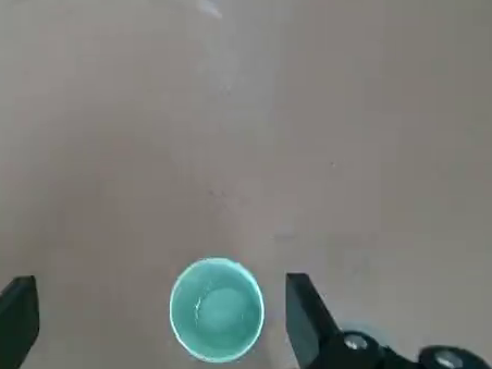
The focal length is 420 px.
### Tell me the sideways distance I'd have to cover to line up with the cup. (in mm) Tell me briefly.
Looks like 34 millimetres to the right.

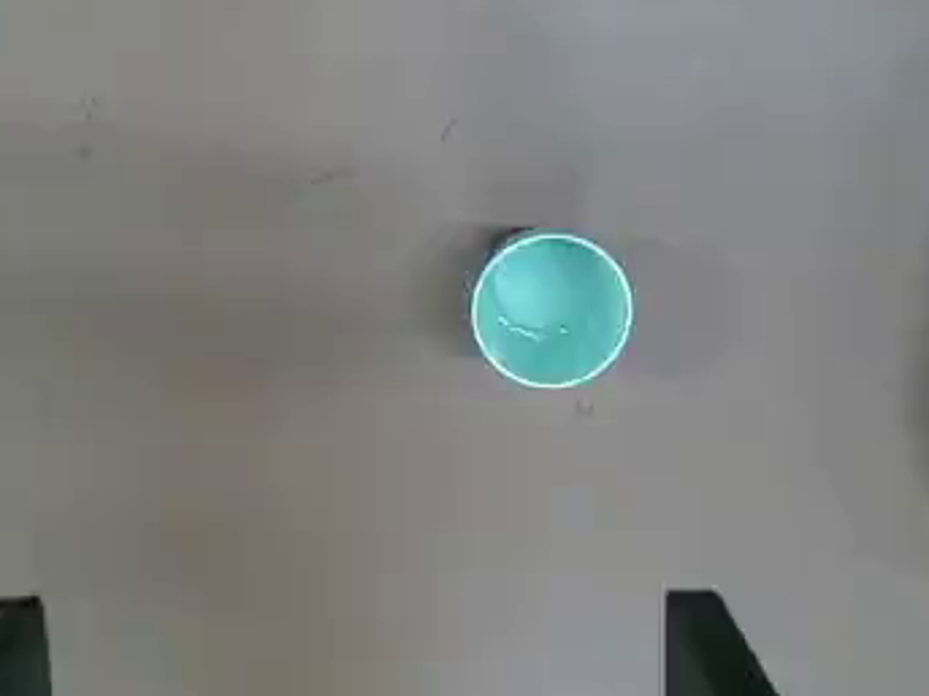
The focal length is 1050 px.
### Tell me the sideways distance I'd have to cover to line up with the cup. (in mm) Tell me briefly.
Looks like 76 millimetres to the right.

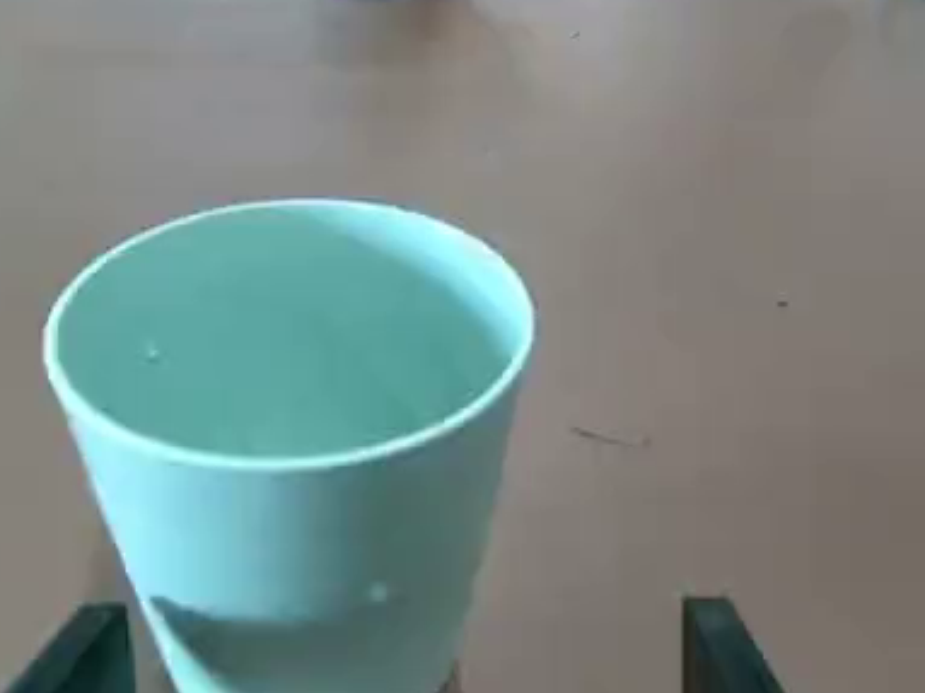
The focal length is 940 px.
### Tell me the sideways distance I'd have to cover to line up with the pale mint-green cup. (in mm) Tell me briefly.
Looks like 14 millimetres to the left.

